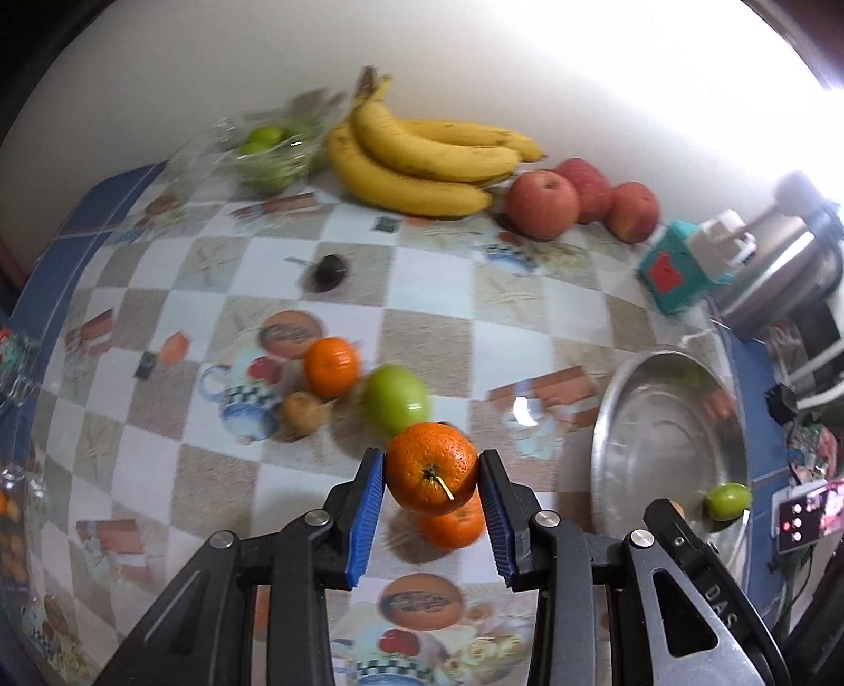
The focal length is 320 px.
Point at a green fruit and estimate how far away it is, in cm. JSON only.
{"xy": [396, 401], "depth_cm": 17.3}
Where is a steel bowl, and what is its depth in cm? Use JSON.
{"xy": [669, 437], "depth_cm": 22.5}
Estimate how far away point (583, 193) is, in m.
0.278
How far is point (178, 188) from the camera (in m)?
0.266
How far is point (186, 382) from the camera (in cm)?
18.8
